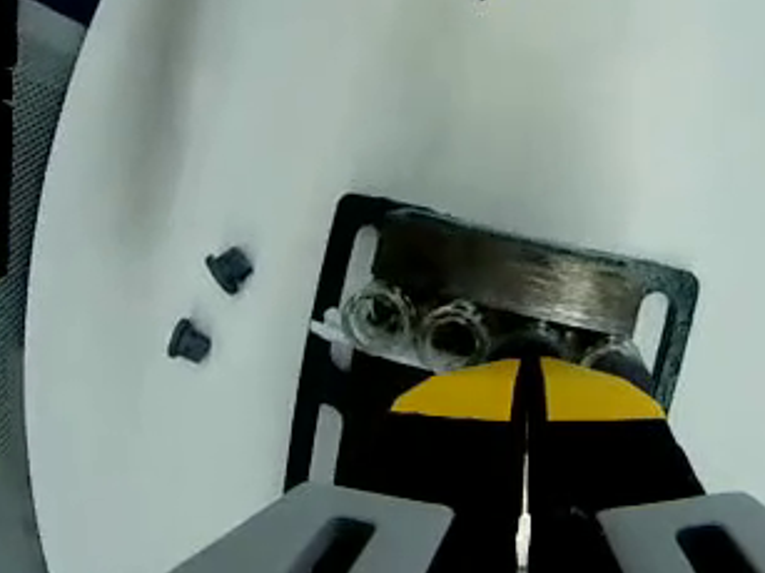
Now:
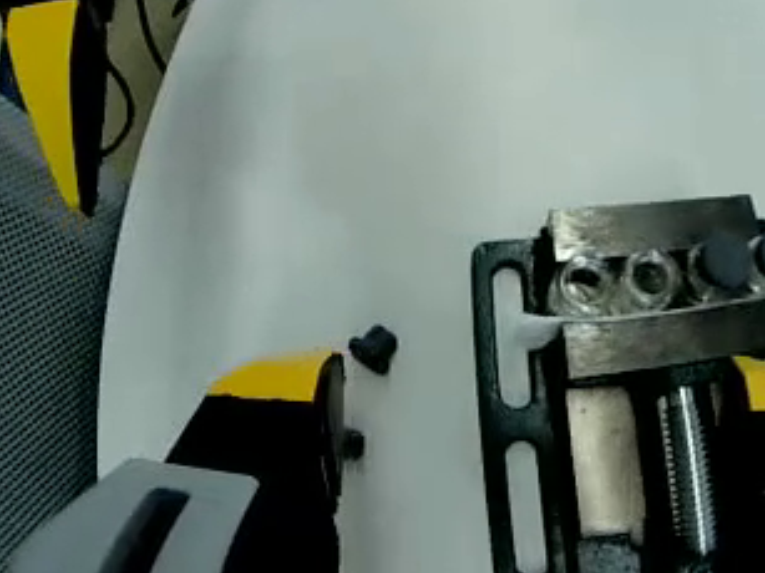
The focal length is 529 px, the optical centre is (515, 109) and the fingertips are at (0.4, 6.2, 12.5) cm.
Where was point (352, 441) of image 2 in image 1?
[198, 342]
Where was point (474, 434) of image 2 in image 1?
[293, 380]
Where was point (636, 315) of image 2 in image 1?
[416, 364]
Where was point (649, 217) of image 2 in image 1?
[500, 260]
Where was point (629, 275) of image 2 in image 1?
[430, 326]
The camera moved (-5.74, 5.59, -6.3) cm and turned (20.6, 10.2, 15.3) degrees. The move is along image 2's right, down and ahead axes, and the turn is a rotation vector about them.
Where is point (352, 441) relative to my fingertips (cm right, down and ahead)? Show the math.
Same point in image 1: (198, 342)
Lens distortion: too large to triangulate
Estimated depth ≈ 16.3 cm
Right of the camera ≈ -6.1 cm
Down from the camera ≈ 12.5 cm
Offset = (right, down, depth) - fingertips = (-6.1, 12.5, 16.3) - (0.4, 6.2, 12.5) = (-6.5, 6.3, 3.8) cm
Would closing now pinch that exact spot? no
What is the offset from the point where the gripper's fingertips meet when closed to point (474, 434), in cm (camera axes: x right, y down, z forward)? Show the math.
Same point in image 1: (293, 380)
Lens distortion: too large to triangulate
Estimated depth ≈ 17.2 cm
Right of the camera ≈ -1.5 cm
Down from the camera ≈ 12.3 cm
Offset = (right, down, depth) - fingertips = (-1.5, 12.3, 17.2) - (0.4, 6.2, 12.5) = (-1.9, 6.1, 4.7) cm
Would closing now pinch that exact spot? no
